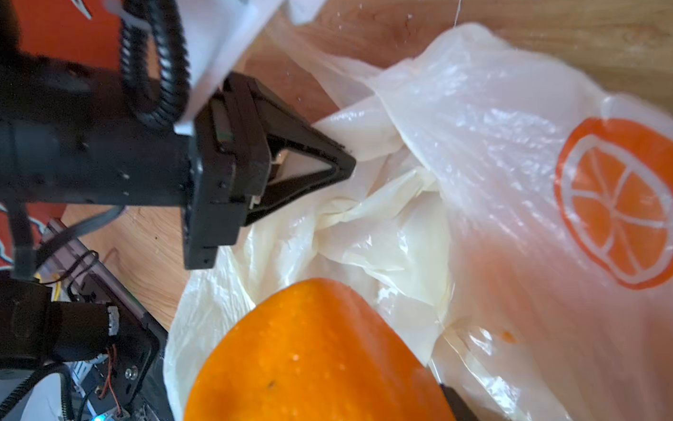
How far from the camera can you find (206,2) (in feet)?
0.39

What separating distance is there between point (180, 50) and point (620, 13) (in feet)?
0.93

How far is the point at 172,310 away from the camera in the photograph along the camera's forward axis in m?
0.36

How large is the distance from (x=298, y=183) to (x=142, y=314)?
0.31 meters

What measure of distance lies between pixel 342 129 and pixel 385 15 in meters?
0.20

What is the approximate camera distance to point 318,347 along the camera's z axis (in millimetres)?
72

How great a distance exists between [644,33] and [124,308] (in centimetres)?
55.2

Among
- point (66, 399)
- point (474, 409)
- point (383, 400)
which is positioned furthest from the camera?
point (66, 399)

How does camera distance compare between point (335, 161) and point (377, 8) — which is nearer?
point (335, 161)

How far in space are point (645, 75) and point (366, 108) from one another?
18.5 cm

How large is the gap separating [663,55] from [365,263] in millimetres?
231

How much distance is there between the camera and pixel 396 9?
1.061 feet

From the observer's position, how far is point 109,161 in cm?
13.2

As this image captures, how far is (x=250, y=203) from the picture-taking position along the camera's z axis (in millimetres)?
144

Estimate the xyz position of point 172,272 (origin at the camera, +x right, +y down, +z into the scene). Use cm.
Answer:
(-19.4, 6.9, 38.0)

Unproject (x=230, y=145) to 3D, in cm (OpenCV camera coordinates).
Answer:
(-4.2, -2.4, 13.0)

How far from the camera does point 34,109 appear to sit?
4.67 inches

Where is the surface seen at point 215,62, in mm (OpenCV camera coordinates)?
(-46, -53, 125)

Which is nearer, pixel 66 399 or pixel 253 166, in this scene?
pixel 253 166

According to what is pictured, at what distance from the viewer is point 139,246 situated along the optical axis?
427 millimetres

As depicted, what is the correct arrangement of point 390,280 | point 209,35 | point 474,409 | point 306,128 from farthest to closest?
point 390,280 > point 306,128 > point 209,35 > point 474,409

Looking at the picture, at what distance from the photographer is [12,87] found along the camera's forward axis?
4.49 inches

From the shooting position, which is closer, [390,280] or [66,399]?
[390,280]
